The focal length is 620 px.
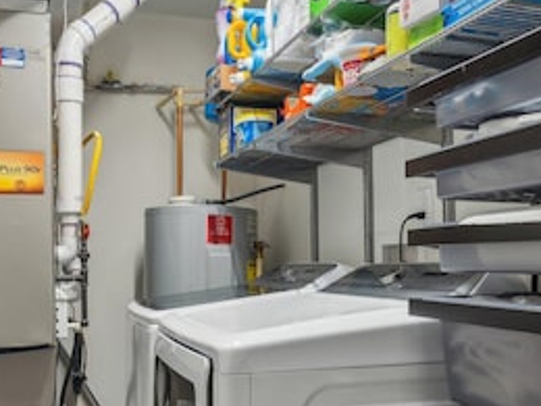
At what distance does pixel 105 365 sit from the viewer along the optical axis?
10.9 ft

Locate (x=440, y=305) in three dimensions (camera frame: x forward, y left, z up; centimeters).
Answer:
(107, -29, -18)

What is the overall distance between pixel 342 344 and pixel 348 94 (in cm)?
85

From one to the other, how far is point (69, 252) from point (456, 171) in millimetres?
2042

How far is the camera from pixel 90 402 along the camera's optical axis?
318cm

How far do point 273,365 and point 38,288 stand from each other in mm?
1607

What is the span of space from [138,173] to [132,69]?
586mm

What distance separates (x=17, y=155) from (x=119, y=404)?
156 centimetres

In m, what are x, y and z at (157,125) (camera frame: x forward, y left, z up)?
(3.61, 0.65, 0.43)

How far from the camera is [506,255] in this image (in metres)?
1.00

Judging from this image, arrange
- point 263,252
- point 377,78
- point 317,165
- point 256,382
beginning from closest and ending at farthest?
1. point 256,382
2. point 377,78
3. point 317,165
4. point 263,252

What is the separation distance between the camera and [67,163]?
110 inches

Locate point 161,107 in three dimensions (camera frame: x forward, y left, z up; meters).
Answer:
(3.62, 0.63, 0.53)

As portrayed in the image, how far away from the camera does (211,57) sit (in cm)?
379

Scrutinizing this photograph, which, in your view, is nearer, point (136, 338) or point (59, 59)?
point (136, 338)

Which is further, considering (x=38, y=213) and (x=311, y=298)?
(x=38, y=213)

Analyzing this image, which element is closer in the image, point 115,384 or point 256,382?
point 256,382

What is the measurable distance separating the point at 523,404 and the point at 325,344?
0.34 metres

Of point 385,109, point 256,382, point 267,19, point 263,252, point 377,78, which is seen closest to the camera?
point 256,382

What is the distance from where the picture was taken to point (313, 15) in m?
1.92

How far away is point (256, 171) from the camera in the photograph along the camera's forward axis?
10.4 feet

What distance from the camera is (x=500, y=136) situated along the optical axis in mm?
985

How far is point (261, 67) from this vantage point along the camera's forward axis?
2.38 metres
